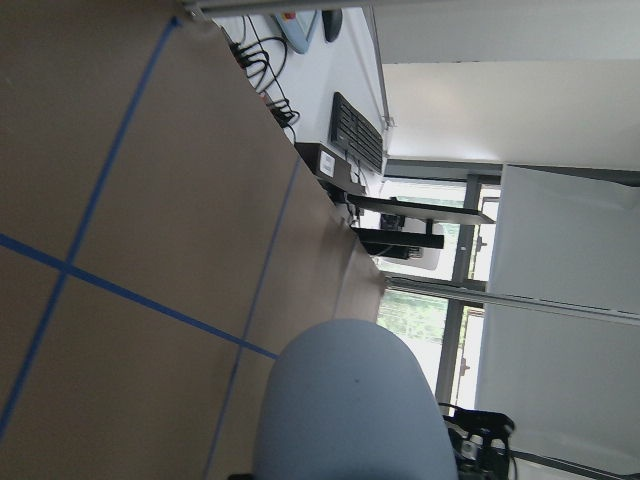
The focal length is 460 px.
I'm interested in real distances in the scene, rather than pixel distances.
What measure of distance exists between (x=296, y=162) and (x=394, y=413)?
0.781 m

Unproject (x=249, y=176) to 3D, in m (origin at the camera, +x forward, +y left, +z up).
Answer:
(0.804, 0.122, 0.114)

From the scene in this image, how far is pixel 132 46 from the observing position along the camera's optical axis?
0.538 metres

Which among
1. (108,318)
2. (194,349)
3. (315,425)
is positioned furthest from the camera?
(194,349)

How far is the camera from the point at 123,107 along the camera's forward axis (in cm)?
53.8

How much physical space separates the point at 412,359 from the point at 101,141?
0.439 m

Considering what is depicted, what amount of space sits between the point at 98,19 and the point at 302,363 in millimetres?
459

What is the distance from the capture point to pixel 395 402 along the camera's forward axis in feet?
0.666

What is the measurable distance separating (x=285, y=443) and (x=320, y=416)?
1.8cm

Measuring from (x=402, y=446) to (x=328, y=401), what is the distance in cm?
3.6

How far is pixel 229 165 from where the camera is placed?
74.6 centimetres

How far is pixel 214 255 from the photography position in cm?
74.0

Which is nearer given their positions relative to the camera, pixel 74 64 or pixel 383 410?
pixel 383 410

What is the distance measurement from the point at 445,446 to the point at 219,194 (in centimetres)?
59.7

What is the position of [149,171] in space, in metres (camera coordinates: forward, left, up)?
(0.589, 0.216, 0.090)

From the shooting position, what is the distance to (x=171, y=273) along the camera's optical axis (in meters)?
0.653

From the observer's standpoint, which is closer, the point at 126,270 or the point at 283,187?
the point at 126,270

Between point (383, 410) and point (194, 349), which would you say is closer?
point (383, 410)

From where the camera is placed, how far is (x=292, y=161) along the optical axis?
3.062 feet

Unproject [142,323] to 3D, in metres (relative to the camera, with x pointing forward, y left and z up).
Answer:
(0.613, 0.234, -0.108)

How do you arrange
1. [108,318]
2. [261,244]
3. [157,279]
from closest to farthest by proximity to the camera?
[108,318], [157,279], [261,244]

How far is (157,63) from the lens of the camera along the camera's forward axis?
577mm

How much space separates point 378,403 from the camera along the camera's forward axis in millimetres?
200
